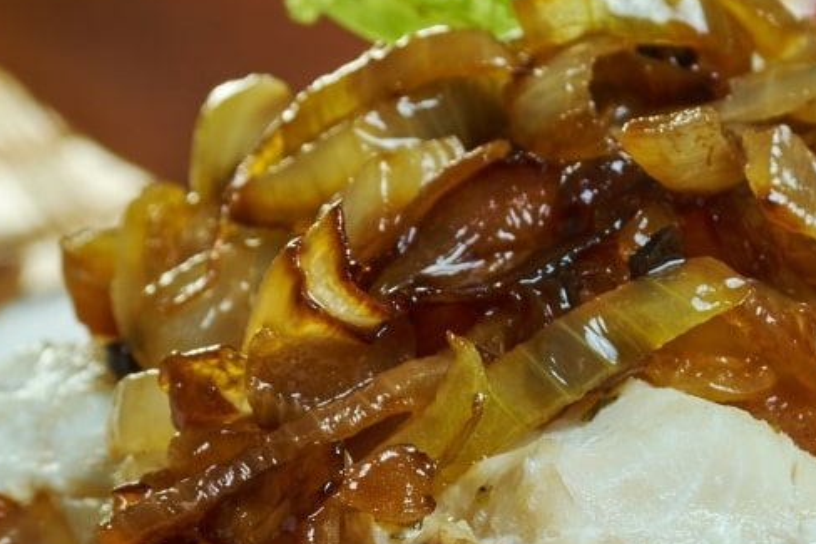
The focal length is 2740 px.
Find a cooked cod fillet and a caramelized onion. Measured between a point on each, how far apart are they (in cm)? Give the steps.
Cooked cod fillet: at (499, 538), depth ~ 25.5 cm
Caramelized onion: at (263, 457), depth ~ 25.6 cm
Difference in the image plane ~ 2.3 cm
Depth difference = 25.6 - 25.5 = 0.1 cm
Total distance = sqrt(difference in the image plane**2 + depth difference**2) = sqrt(2.3**2 + 0.1**2) = 2.3 cm
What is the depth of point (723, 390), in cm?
26.7
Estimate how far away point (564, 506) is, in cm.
25.4
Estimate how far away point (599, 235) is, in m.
0.273
